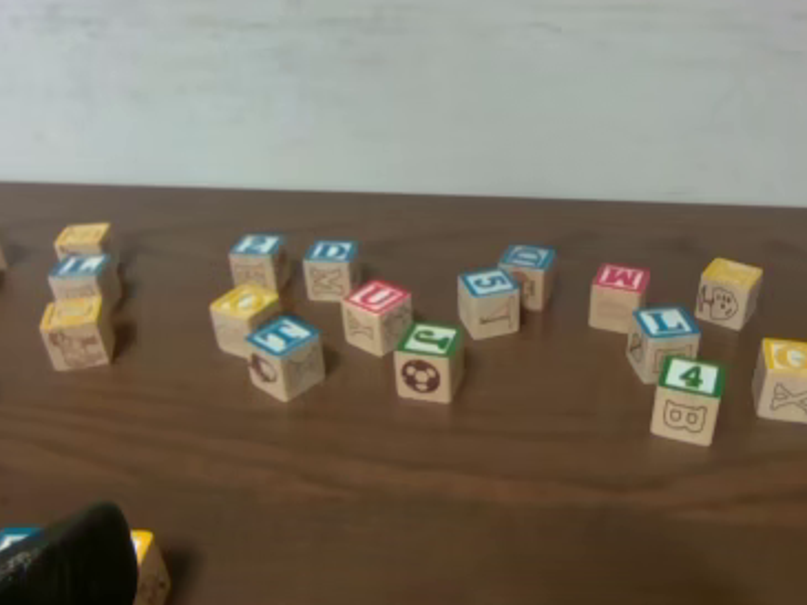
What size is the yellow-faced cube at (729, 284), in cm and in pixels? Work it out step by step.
Physical size ~ 3.9 cm
Edges: (720, 323), (735, 263)
Apparent size = sqrt((735 - 720)**2 + (323 - 263)**2) = 62 px
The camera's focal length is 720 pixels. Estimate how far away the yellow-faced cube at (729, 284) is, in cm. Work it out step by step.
Depth = focal length * physical size / apparent size = 720 * 3.9 / 62 = 45.3 cm
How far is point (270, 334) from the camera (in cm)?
38.5
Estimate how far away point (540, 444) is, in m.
0.356
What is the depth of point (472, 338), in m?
0.438
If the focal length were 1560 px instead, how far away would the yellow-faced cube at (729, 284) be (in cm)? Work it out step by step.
Depth = focal length * physical size / apparent size = 1560 * 3.9 / 62 = 98.1 cm
